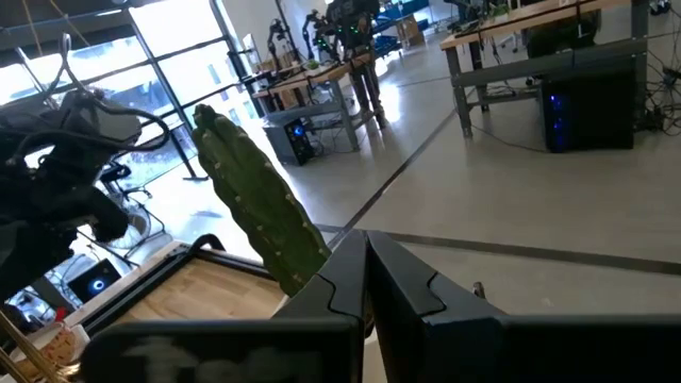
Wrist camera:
- depth of pixel (366, 127) (metres): 4.2
- range to pixel (358, 217) (metres): 2.5
- more distant: pixel (231, 89) or pixel (33, 271): pixel (231, 89)
